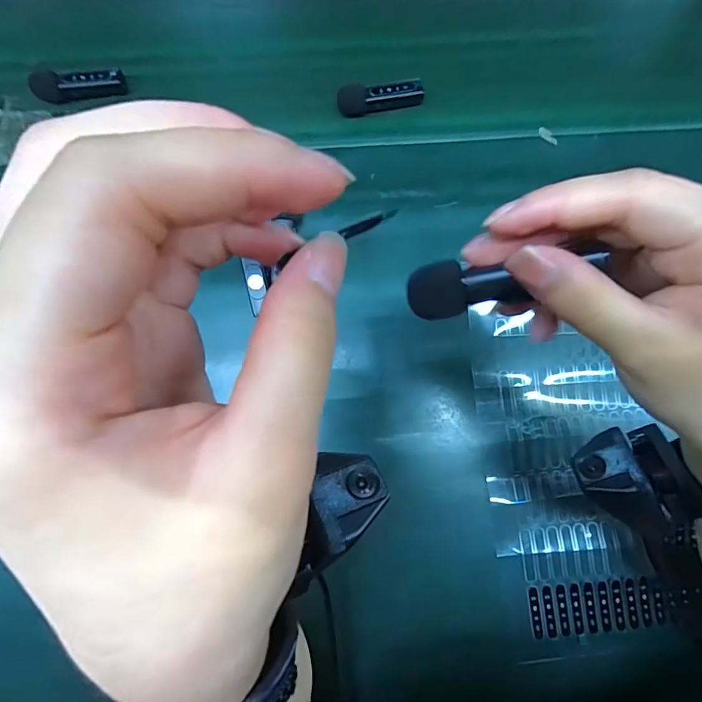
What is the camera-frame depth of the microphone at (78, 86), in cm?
33.2
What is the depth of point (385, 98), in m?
0.328
